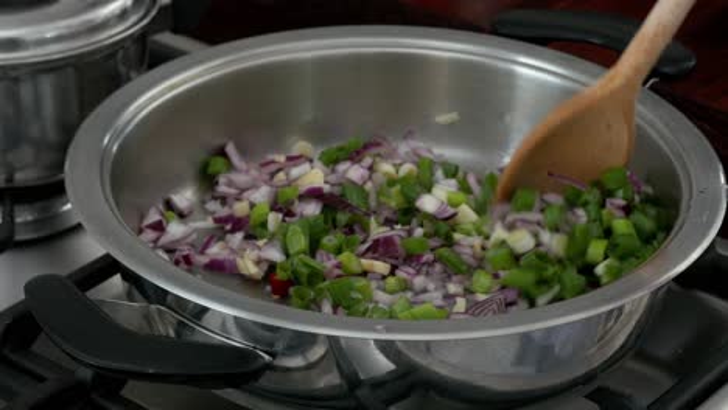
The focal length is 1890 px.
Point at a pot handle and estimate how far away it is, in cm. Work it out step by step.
Pixel: (134, 347)
Opposite edges: (28, 303), (255, 378)
Span in the image = √((255 - 28)² + (378 - 303)²) = 239 px
Actual span ≈ 10.3 cm
Depth = focal length · actual span / span in the image = 1890 · 10.3 / 239 = 81.5 cm
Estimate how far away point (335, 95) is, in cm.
105.9
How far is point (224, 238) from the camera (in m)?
1.003
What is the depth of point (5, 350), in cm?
87.6
